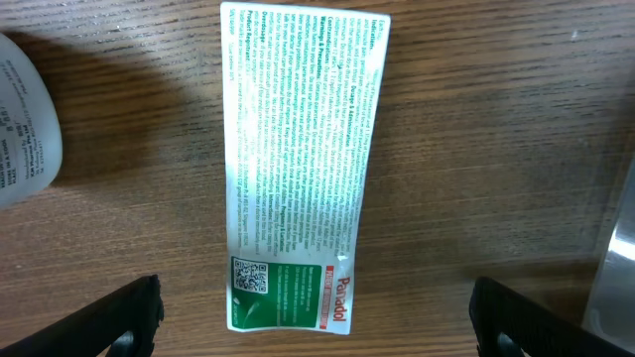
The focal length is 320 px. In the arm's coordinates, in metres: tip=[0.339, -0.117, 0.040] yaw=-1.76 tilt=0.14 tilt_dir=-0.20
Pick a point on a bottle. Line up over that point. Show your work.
Bottle: at (30, 125)
Going straight down, the gripper lands at: (316, 255)
Offset right in the picture ≈ -0.102 m
Offset up in the picture ≈ 0.044 m
Picture right, in the arm's axes = (cos(yaw), sin(yaw)) = (cos(-1.76), sin(-1.76)) = (-0.188, -0.982)
Picture up, in the arm's axes = (-sin(yaw), cos(yaw)) = (0.982, -0.188)
Move = offset right × picture right + offset up × picture up = -0.102 × (-0.188, -0.982) + 0.044 × (0.982, -0.188) = (0.062, 0.092) m
Target = tip + move = (0.339, -0.117) + (0.062, 0.092) = (0.401, -0.025) m
Distance to move = √(0.062² + 0.092²) = 0.111 m
Lined up to begin with (within 0.02 m)? 0.111 ≥ 0.02, so no
